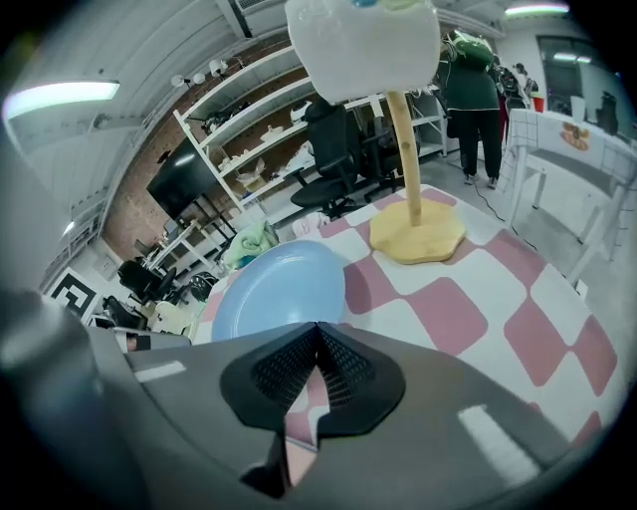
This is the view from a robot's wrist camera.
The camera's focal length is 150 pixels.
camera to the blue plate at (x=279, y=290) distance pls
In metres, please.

0.26

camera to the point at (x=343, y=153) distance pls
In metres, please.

1.09

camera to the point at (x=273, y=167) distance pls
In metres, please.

1.98

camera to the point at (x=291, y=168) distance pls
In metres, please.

1.68

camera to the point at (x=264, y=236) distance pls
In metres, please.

0.99

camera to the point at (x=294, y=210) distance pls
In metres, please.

1.93

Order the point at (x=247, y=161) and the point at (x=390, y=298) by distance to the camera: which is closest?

point at (x=390, y=298)

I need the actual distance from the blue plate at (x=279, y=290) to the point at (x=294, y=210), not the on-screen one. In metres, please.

1.78

